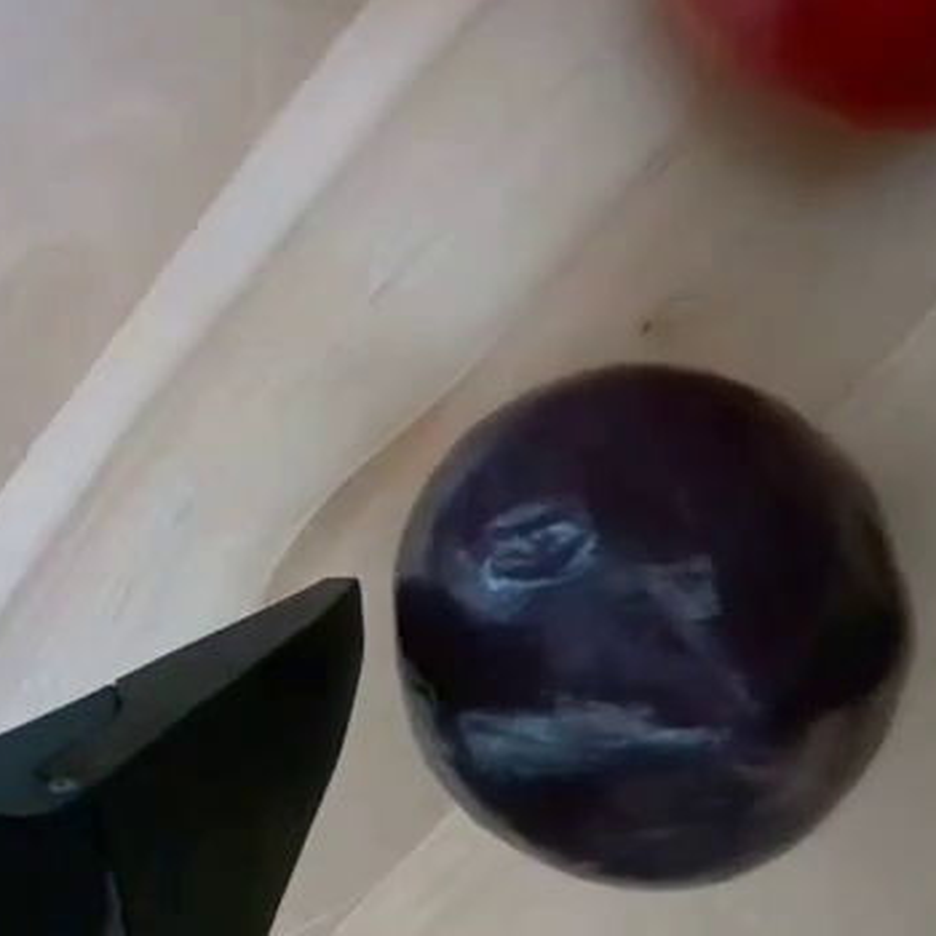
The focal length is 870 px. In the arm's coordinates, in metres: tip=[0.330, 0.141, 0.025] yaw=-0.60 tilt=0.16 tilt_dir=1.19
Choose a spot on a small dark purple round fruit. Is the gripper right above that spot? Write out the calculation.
Small dark purple round fruit: pixel (651, 597)
Spot straight below the gripper: (670, 614)
Error right in the picture ≈ -0.003 m
Error up in the picture ≈ 0.009 m
Picture right, in the arm's axes = (cos(yaw), sin(yaw)) = (cos(-0.60), sin(-0.60)) = (0.825, -0.565)
Picture up, in the arm's axes = (-sin(yaw), cos(yaw)) = (0.565, 0.825)
Move = error right × picture right + error up × picture up = -0.003 × (0.825, -0.565) + 0.009 × (0.565, 0.825) = (0.003, 0.009) m
New position = tip + move = (0.330, 0.141) + (0.003, 0.009) = (0.333, 0.150) m
Distance to move = √(0.003² + 0.009²) = 0.009 m
Lined up (within 0.02 m)? 0.009 < 0.02, so yes
